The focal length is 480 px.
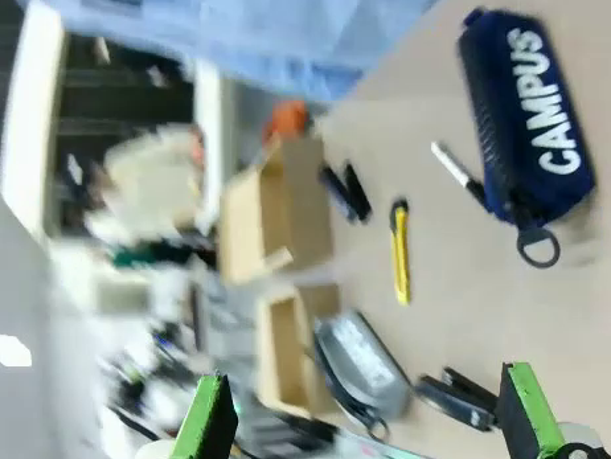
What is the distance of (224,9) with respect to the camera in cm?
66.9

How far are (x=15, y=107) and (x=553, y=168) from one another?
638.9cm

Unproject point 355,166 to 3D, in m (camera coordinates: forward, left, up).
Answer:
(0.818, -0.084, 0.109)

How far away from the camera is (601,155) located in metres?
0.361

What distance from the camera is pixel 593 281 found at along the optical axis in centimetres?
36.9

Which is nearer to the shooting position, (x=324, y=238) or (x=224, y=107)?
(x=324, y=238)

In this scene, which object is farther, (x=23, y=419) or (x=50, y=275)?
(x=50, y=275)

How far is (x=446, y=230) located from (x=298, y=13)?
393 mm

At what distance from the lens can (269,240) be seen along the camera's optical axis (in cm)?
105.5

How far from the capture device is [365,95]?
2.545 feet

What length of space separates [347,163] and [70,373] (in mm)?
5689

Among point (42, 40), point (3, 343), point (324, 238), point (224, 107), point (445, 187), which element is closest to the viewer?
point (445, 187)

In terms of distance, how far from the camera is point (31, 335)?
4.610 metres

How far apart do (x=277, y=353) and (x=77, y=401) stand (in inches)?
212.99

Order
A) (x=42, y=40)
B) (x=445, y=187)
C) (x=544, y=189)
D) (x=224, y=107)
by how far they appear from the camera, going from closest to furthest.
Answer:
(x=544, y=189)
(x=445, y=187)
(x=224, y=107)
(x=42, y=40)

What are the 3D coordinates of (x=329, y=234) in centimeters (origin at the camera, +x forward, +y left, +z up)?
(91.0, -4.6, -1.0)

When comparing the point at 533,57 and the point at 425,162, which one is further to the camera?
the point at 425,162

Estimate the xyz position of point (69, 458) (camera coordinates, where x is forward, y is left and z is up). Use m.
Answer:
(5.045, 3.004, -2.791)

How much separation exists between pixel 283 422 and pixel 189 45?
255.6 cm

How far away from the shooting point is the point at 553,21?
40.3cm

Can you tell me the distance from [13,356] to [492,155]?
4.735 m

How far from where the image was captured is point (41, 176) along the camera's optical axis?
17.255 ft

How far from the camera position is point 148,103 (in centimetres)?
587.5
